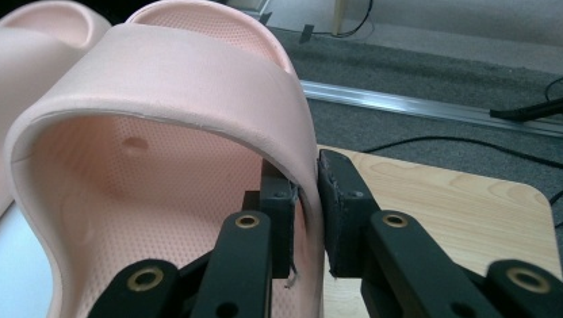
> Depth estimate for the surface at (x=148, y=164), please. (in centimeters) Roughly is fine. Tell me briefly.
Measured from the camera, the surface at (x=148, y=164) is 17 cm away.
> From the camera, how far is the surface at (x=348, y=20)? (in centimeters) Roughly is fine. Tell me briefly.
The distance from the camera to the surface at (x=348, y=20) is 151 cm.
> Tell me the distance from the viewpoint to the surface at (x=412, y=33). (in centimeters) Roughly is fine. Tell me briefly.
The camera sees the surface at (x=412, y=33) at a depth of 143 cm.
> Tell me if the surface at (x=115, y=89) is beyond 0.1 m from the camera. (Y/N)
N
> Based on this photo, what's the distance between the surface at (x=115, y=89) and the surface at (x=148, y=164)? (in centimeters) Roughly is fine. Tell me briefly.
From the surface at (x=115, y=89) to the surface at (x=148, y=164) it is 10 cm.
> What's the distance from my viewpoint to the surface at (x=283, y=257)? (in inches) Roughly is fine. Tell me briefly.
Seen from the camera, the surface at (x=283, y=257) lies at a depth of 3 in.
